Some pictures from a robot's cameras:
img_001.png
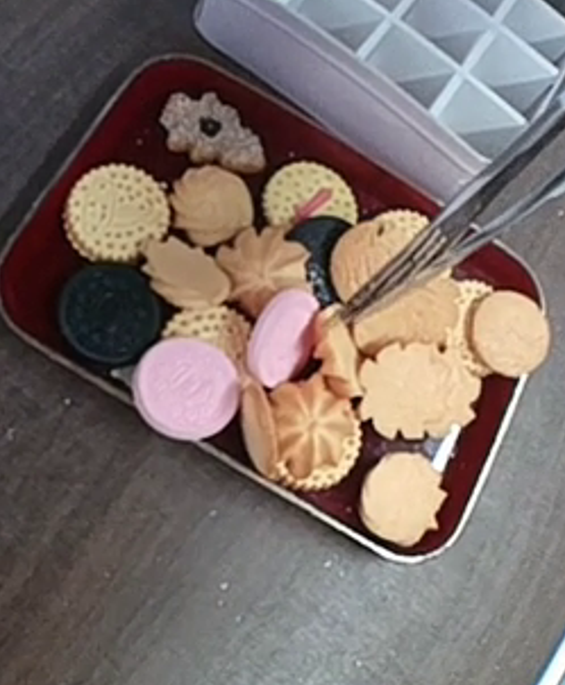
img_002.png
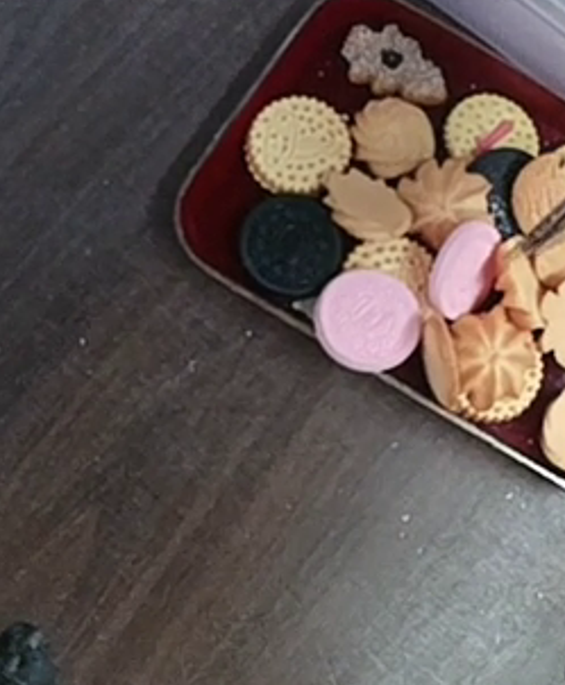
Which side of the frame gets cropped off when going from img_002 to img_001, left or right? left
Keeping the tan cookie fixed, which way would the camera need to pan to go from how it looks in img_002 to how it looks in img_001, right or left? right
